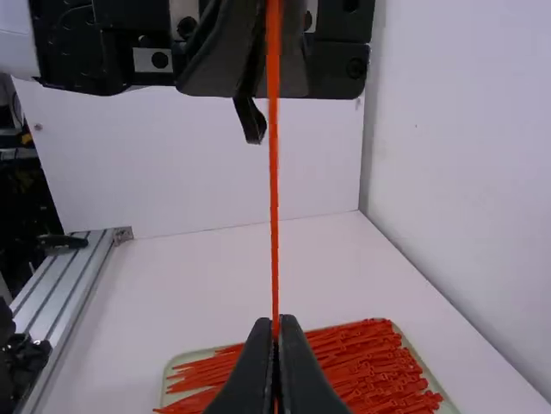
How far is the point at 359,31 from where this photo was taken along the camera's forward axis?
135 mm

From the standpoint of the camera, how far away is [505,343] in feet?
1.711

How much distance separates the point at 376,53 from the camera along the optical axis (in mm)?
828

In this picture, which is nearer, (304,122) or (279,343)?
(279,343)

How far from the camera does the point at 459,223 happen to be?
60.2 centimetres

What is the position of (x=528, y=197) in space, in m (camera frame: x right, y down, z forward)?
(0.349, -0.018, 0.464)

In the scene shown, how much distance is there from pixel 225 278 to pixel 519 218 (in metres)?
0.518

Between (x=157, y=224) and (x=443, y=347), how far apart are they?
673 mm

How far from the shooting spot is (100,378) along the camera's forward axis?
488 millimetres

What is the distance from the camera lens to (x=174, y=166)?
31.48 inches

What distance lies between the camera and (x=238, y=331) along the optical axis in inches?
22.16

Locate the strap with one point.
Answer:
(274,191)

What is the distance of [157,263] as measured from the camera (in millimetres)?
752

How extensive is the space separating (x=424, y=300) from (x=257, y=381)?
25.06 inches

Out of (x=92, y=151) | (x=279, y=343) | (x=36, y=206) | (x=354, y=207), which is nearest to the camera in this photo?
(x=279, y=343)

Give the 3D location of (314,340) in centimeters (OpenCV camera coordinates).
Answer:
(6.0, 20.3, 53.0)

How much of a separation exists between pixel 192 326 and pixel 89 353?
16.1 cm

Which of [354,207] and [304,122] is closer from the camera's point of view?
[304,122]
